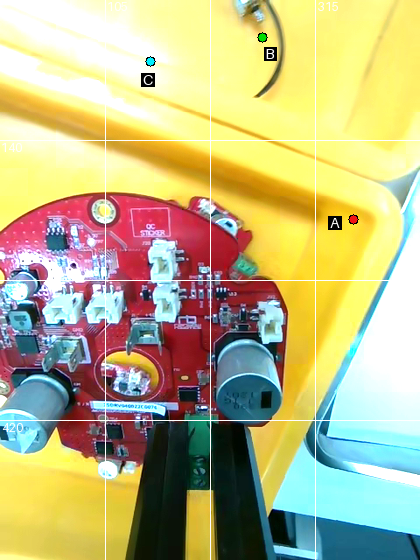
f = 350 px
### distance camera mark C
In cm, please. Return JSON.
{"result_cm": 15.2}

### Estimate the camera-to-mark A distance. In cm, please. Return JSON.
{"result_cm": 19.7}

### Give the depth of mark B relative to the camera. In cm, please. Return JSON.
{"result_cm": 20.9}

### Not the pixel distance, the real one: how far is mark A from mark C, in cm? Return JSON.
{"result_cm": 13.5}

